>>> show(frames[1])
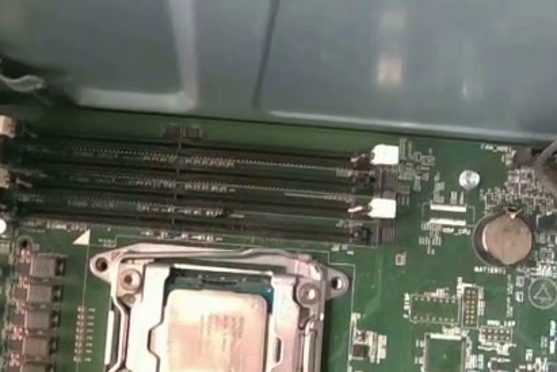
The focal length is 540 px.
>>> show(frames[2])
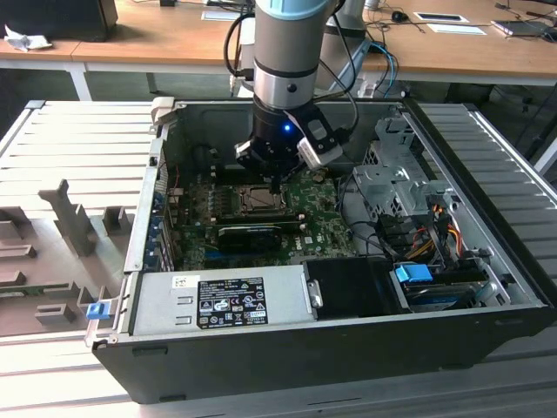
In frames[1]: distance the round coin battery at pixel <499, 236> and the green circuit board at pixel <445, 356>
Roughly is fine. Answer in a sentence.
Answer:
The straight-line distance between the round coin battery at pixel <499, 236> and the green circuit board at pixel <445, 356> is 5 centimeters.
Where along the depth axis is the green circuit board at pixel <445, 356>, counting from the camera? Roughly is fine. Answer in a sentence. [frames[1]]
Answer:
From the lens, the green circuit board at pixel <445, 356> is about 21 centimeters away.
